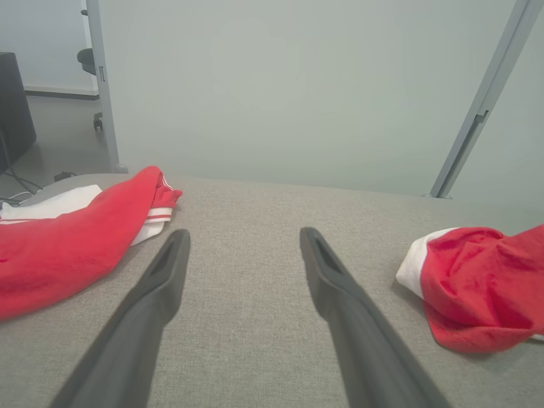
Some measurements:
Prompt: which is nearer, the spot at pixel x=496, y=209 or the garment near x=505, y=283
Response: garment near x=505, y=283

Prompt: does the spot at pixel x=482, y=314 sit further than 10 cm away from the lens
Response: yep

